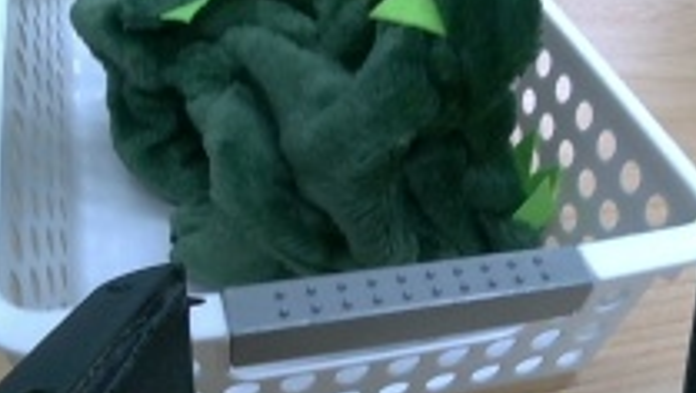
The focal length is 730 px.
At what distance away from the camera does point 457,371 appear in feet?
0.647

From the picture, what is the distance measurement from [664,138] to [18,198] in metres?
0.165

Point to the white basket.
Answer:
[38,84]

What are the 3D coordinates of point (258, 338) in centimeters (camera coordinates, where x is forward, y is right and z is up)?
(13.7, -1.7, -2.7)

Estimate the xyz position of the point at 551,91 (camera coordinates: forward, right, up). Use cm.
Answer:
(23.9, 6.7, 3.4)

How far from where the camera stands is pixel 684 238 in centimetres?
16.8

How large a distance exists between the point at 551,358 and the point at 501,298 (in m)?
0.067

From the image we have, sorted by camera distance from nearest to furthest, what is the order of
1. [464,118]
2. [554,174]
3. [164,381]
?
1. [164,381]
2. [464,118]
3. [554,174]

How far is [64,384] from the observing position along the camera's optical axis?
0.067 meters

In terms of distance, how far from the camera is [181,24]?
0.230 m

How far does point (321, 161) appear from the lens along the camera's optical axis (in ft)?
0.595

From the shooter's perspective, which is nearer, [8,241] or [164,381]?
[164,381]

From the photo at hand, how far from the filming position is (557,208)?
237 millimetres

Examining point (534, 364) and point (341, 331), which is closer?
point (341, 331)

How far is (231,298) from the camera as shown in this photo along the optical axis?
0.140m

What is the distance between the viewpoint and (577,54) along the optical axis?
0.738ft

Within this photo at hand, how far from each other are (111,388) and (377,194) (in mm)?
114

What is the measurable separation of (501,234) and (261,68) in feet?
0.298
